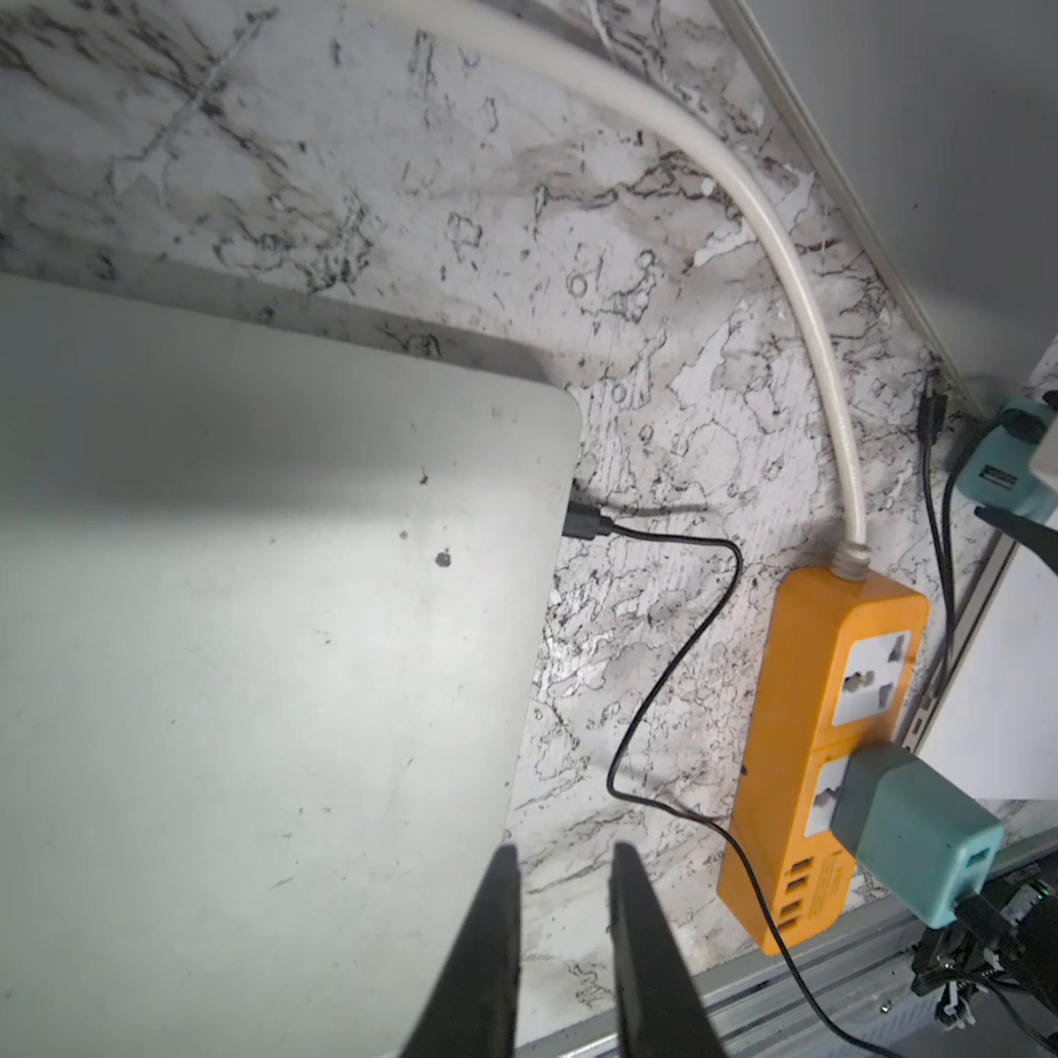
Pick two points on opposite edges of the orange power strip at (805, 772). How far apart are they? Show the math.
Physical size ≈ 12.8 cm
Endpoints: (769, 901), (859, 582)
Apparent size = √((859 - 769)² + (901 - 582)²) = 331 px
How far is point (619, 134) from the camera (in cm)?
15.0
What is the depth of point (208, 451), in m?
0.122
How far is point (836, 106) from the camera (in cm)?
15.9
